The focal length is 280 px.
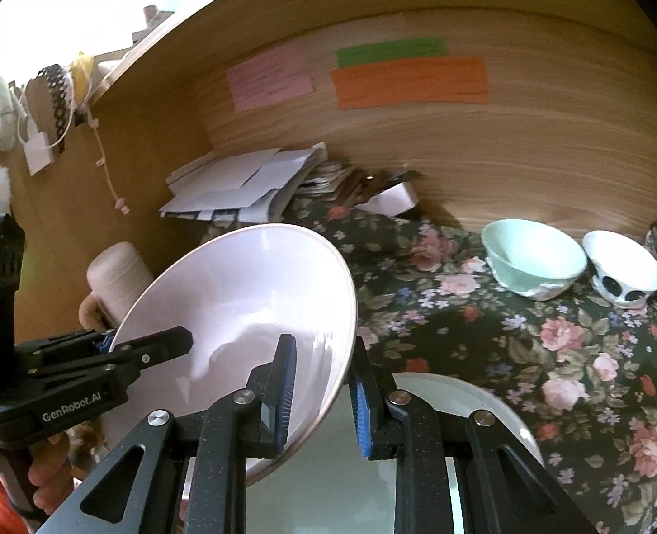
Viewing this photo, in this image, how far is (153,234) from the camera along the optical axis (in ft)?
1.20

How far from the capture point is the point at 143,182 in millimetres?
344

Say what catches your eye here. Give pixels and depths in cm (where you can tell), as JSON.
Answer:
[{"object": "big pale pink bowl", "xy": [244, 303], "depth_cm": 18.4}, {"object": "mint bowl", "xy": [531, 260], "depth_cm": 31.0}, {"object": "pale green plate", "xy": [471, 396], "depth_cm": 16.4}, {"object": "white black-spotted bowl", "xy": [621, 267]}]

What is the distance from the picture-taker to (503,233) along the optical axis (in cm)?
33.0

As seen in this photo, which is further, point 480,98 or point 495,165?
point 495,165

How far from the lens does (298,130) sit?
15.41 inches

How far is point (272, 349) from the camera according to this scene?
0.527ft

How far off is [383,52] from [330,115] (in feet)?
0.40

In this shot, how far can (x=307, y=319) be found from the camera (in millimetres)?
155

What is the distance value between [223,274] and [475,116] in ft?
1.11

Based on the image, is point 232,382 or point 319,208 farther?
point 319,208

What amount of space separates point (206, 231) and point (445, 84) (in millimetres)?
367

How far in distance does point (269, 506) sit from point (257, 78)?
517 millimetres

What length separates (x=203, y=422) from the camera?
2.52 inches

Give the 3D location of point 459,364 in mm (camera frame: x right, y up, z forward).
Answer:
(119, -87, 221)

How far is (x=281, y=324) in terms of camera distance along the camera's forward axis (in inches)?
6.62

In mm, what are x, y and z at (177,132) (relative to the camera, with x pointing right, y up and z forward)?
(-254, 234, 388)

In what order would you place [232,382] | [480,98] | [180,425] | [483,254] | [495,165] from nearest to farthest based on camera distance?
[180,425]
[232,382]
[480,98]
[495,165]
[483,254]
